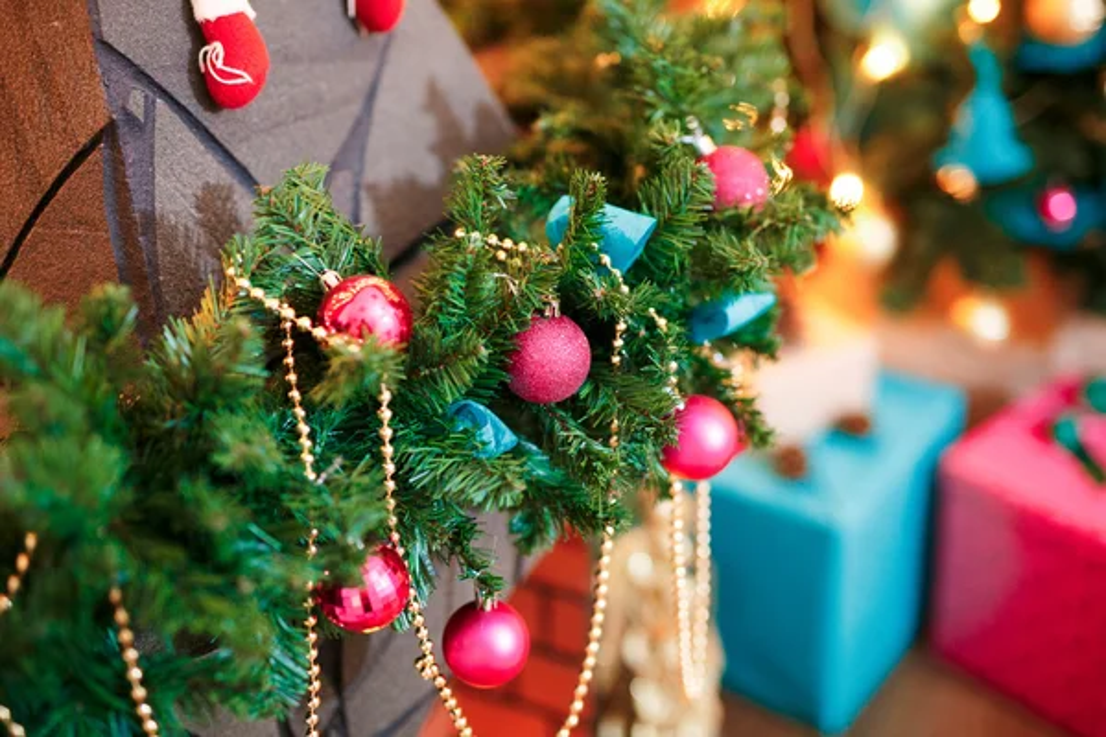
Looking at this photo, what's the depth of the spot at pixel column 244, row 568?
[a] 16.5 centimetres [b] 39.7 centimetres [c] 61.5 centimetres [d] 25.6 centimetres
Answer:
c
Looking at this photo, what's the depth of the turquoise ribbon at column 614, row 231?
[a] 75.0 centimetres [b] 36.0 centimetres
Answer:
a
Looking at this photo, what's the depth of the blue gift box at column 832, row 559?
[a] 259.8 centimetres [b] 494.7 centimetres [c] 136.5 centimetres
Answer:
c
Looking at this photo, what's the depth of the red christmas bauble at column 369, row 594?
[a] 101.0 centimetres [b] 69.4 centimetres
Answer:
b
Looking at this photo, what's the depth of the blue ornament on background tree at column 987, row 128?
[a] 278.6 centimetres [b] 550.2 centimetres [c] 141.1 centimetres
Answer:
c
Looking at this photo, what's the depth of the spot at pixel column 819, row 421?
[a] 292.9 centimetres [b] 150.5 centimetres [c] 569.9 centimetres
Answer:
b
